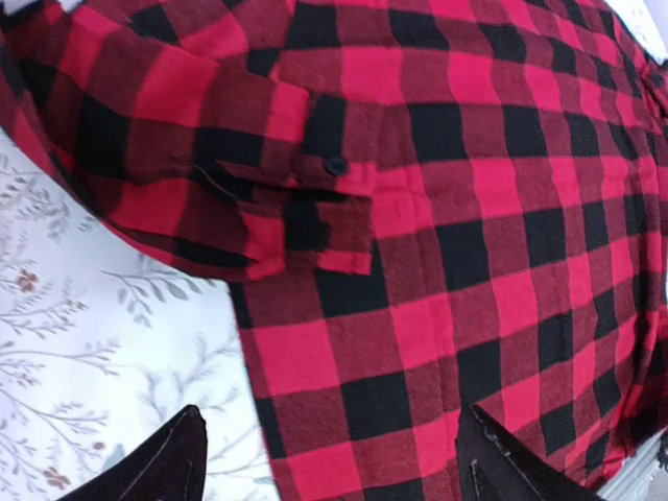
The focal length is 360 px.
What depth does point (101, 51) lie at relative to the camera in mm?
127

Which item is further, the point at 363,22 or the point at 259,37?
the point at 363,22

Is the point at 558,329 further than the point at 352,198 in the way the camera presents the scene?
Yes

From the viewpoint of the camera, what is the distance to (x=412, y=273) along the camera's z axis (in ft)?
0.664

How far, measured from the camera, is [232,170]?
0.174m

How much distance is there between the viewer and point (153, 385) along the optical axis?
165 millimetres

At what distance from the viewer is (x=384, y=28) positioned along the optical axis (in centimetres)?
20.2

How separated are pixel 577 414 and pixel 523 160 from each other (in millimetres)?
227

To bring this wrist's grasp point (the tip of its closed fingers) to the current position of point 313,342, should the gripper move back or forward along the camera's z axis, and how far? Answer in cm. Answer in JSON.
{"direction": "forward", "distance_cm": 9.3}

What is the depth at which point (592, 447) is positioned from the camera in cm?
24.6

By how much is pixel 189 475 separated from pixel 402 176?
0.594 feet

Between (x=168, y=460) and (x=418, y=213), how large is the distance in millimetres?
178

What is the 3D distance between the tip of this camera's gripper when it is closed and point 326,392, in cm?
9.8

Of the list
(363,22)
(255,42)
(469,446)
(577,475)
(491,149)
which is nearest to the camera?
(469,446)

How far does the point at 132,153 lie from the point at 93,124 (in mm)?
26

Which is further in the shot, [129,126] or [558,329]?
[558,329]

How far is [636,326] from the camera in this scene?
0.878ft

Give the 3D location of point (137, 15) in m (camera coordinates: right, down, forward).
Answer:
(-0.119, -0.142, 0.165)

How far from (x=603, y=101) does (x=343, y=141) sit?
0.954ft

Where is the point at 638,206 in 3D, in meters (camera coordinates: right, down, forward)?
(0.321, -0.042, 0.274)

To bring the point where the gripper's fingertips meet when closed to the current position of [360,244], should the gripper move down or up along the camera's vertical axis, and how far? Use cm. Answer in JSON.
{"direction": "up", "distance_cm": 5.2}

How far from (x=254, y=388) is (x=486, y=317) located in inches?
5.93

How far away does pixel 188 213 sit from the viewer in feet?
0.549

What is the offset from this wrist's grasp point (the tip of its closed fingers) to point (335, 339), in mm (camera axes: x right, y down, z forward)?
(2, -1, 96)

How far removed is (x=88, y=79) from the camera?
13.0 cm

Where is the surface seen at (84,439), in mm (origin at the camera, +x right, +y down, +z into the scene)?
(-143, 113, 151)

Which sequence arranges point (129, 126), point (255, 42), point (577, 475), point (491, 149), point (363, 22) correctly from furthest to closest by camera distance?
point (577, 475)
point (491, 149)
point (363, 22)
point (255, 42)
point (129, 126)
